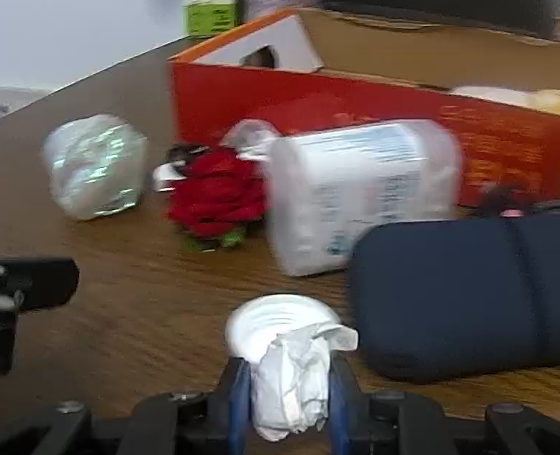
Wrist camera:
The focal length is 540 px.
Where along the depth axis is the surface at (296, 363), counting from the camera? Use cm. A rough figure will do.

around 14 centimeters

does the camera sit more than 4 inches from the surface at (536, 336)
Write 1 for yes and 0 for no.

1

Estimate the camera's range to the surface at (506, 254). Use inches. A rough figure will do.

around 8 inches

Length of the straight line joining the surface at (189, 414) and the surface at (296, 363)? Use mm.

around 50 millimeters

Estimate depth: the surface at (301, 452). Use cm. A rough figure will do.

around 18 centimeters

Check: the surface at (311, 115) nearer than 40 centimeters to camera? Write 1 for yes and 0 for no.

1

